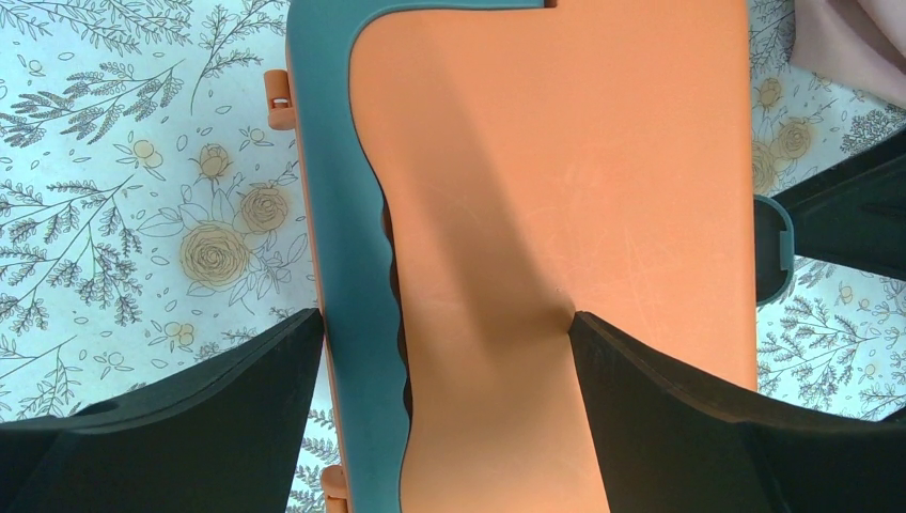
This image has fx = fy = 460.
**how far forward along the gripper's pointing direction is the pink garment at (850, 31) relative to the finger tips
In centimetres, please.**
24.4 cm

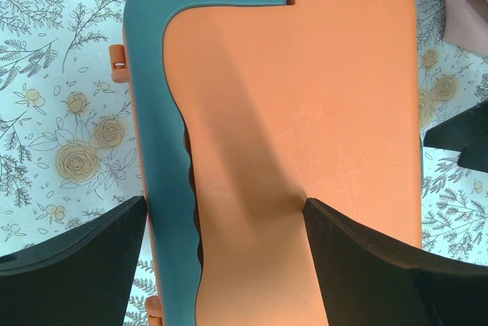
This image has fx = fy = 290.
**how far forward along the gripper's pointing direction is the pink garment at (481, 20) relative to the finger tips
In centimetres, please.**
24.3 cm

